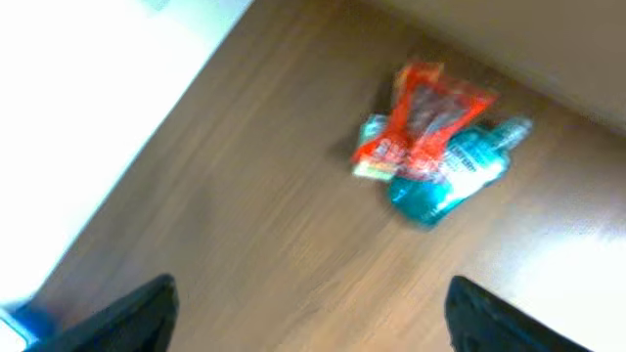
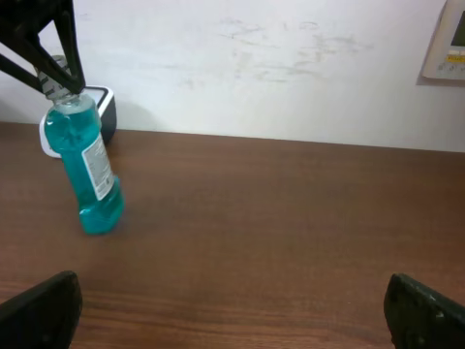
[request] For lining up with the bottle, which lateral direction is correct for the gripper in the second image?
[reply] left
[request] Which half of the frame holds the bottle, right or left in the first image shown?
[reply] right
